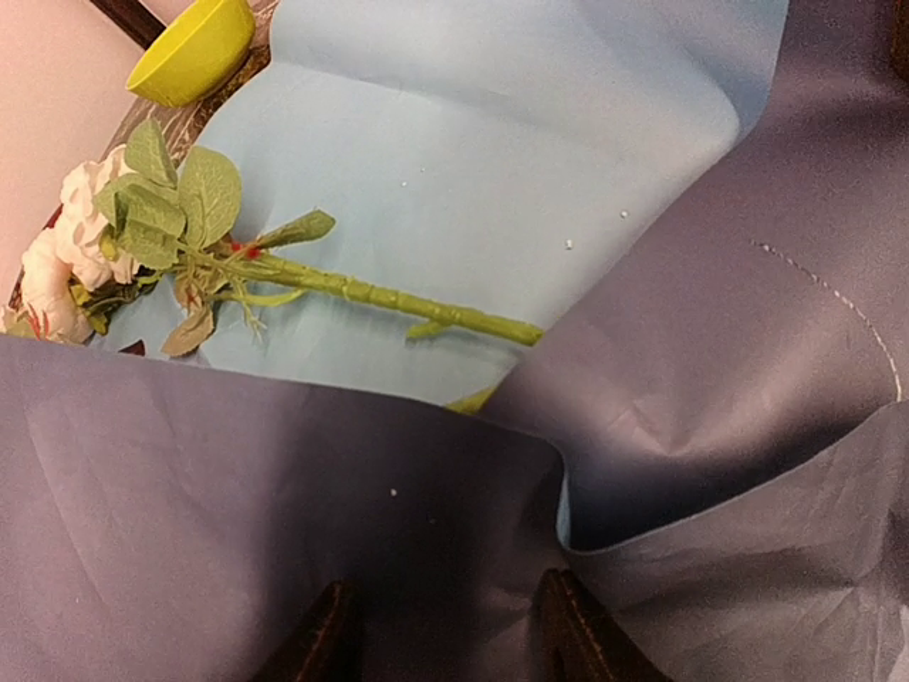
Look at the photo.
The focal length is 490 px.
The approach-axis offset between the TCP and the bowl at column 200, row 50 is 255 millimetres.
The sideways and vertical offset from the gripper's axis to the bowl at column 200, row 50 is 167 millimetres left and 162 millimetres up.
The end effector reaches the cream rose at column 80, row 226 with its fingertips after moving 171 millimetres left, 64 millimetres up and 121 millimetres forward.
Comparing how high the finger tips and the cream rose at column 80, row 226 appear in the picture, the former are lower.
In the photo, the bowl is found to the left of the gripper.
